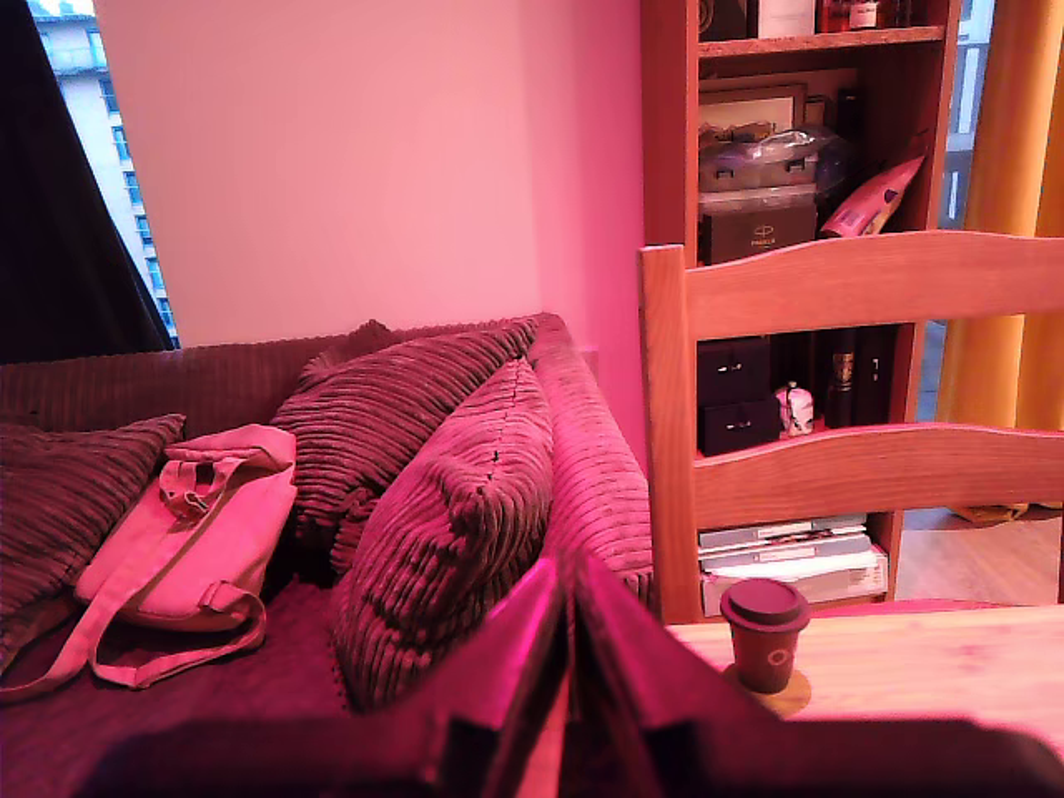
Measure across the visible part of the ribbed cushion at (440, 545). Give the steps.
Actual size ≈ 36.7 cm
Edge pixels: (339, 661), (549, 423)
Size in the image = √((549 − 339)² + (661 − 423)²) = 317 px
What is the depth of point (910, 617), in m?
0.367
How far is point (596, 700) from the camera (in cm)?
9.5
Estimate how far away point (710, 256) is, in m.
1.236
